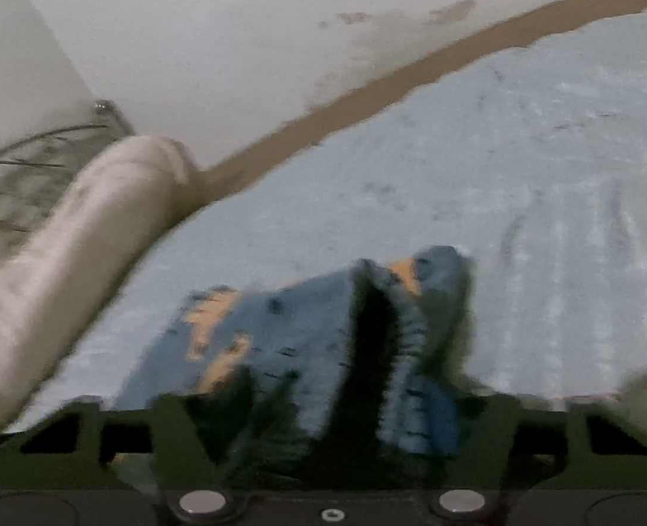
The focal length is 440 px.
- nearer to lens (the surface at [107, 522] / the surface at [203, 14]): The surface at [107, 522].
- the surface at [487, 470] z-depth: 6.3 cm.
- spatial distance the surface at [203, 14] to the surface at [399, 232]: 145.3 cm.
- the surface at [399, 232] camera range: 28.8 cm.
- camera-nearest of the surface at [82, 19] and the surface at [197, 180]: The surface at [197, 180].
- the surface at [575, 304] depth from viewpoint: 14.9 cm.
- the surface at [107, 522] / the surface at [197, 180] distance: 108.9 cm.
